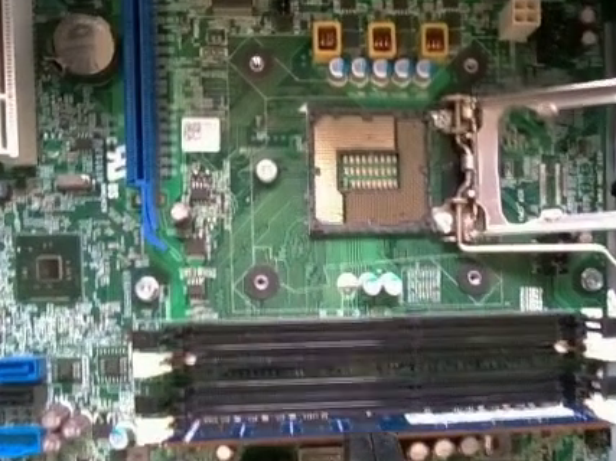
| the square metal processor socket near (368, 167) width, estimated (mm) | 40 |
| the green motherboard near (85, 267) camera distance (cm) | 19 |
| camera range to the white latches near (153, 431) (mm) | 179 |
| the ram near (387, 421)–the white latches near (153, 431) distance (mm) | 75 |
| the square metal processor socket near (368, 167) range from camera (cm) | 20 |
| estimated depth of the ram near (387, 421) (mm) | 186 |
